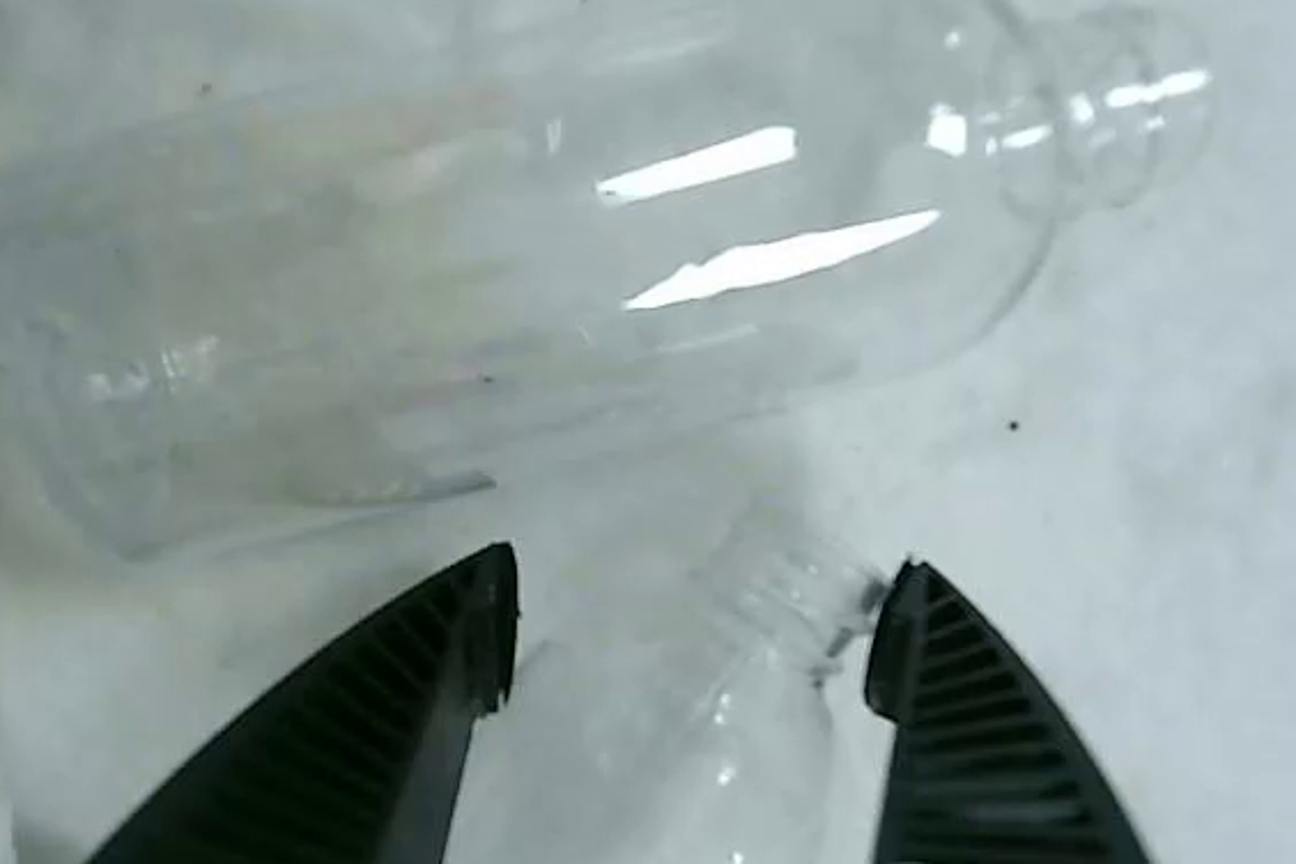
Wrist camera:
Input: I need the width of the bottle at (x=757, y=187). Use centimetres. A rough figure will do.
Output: Probably around 5 cm.
